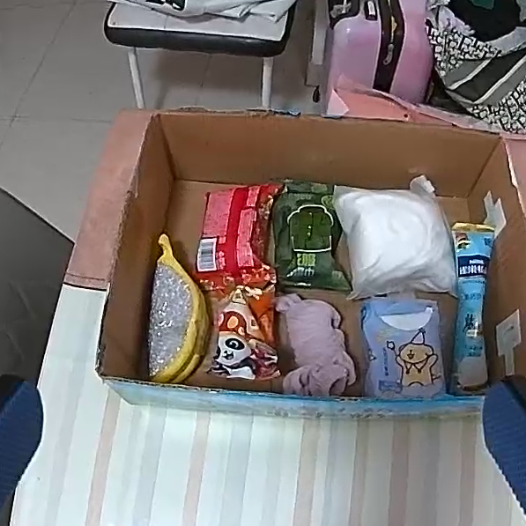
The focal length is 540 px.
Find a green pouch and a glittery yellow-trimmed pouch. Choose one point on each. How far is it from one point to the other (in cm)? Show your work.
Green pouch: at (308, 234), depth ≈ 48.5 cm
Glittery yellow-trimmed pouch: at (174, 318), depth ≈ 44.0 cm
Gap across the image ≈ 13.4 cm
Depth gap = 48.5 - 44.0 = 4.5 cm
Total distance = √(gap across the image² + depth gap²) = √(13.4² + 4.5²) = 14.1 cm
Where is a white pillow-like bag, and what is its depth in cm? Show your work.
Pixel: (392, 239)
Opposite edges: (389, 189), (402, 293)
Apparent size = √((402 - 389)² + (293 - 189)²) = 105 px
True size ≈ 9.4 cm
Distance = focal length · true size / apparent size = 540 · 9.4 / 105 = 48.3 cm
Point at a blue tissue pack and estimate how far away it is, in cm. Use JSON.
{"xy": [403, 349], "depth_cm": 42.8}
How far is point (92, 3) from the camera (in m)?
1.862
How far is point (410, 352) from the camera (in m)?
0.426
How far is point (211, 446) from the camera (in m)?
0.425
